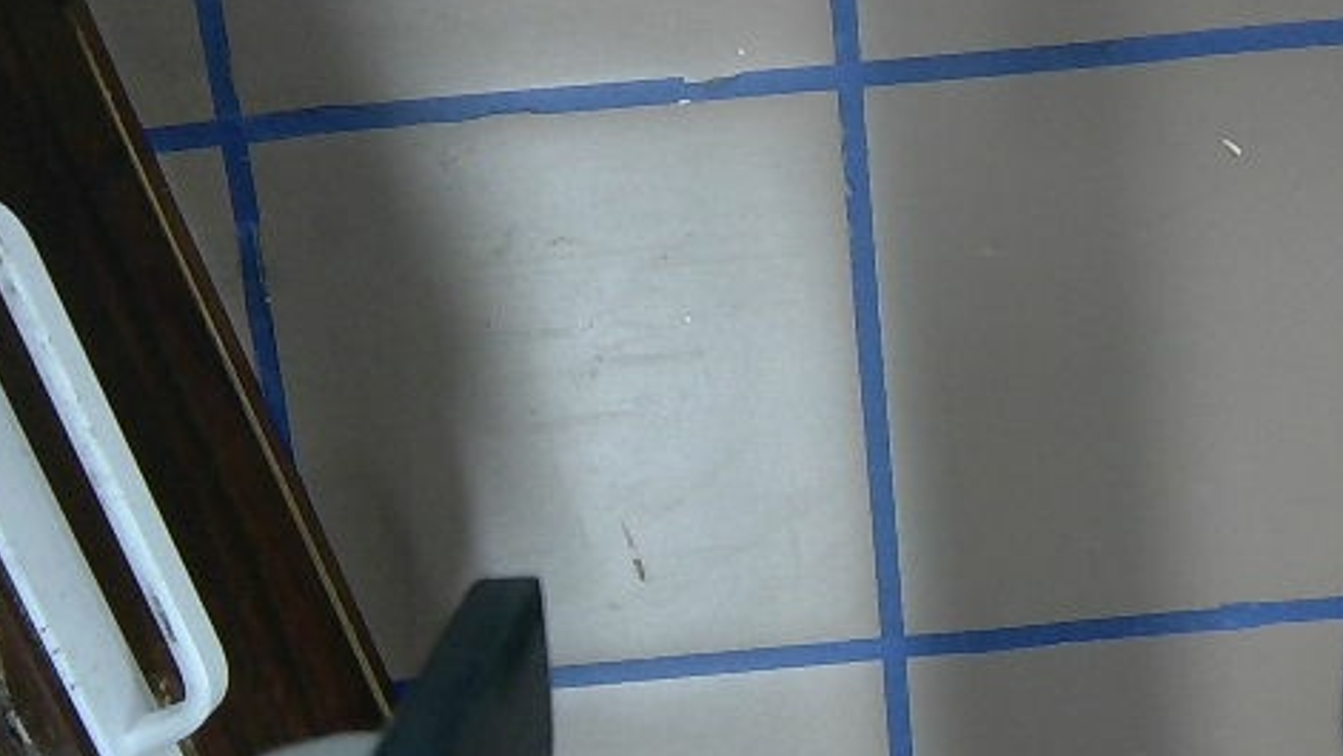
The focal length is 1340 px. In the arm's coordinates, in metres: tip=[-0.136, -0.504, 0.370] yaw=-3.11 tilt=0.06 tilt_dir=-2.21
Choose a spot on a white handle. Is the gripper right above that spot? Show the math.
White handle: at (132, 731)
Going straight down, the gripper lands at: (867, 225)
Error right in the image ≈ -0.213 m
Error up in the image ≈ -0.119 m
Image right, in the arm's axes = (cos(yaw), sin(yaw)) = (cos(-3.11), sin(-3.11)) = (-1.000, -0.032)
Image up, in the arm's axes = (-sin(yaw), cos(yaw)) = (0.032, -1.000)
Move = error right × image right + error up × image up = -0.213 × (-1.000, -0.032) + (-0.119) × (0.032, -1.000) = (0.209, 0.126) m
Target = tip + move = (-0.136, -0.504) + (0.209, 0.126) = (0.073, -0.378) m
Distance to move = √(0.209² + 0.126²) = 0.244 m
Lined up (within 0.02 m)? 0.244 ≥ 0.02, so no
